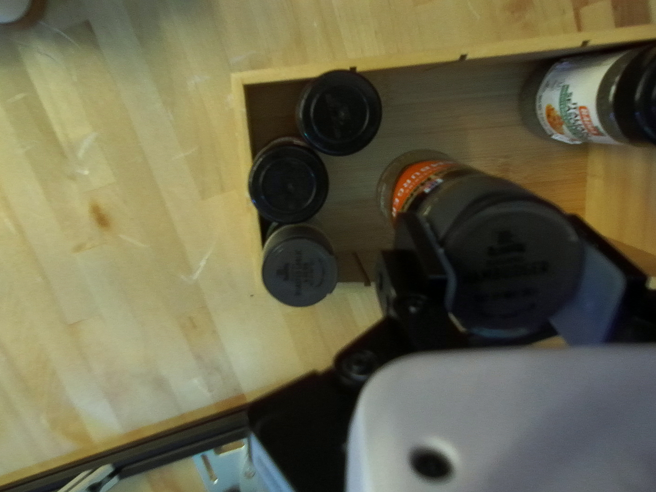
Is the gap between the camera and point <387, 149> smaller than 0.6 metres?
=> Yes.
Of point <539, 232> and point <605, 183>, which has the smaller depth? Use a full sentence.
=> When point <539, 232> and point <605, 183> are compared by distance to the camera, the closer is point <539, 232>.
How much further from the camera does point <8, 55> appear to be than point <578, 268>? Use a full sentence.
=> Along the optical axis, point <8, 55> is offset behind point <578, 268> by 0.189 metres.
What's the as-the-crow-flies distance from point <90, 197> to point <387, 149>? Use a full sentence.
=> Going straight from point <90, 197> to point <387, 149> covers 0.234 metres.
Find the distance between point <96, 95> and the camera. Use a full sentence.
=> The distance between the lens and point <96, 95> is 0.345 metres.
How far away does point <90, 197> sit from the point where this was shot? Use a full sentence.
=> By my estimate, point <90, 197> is 0.364 metres from the camera.
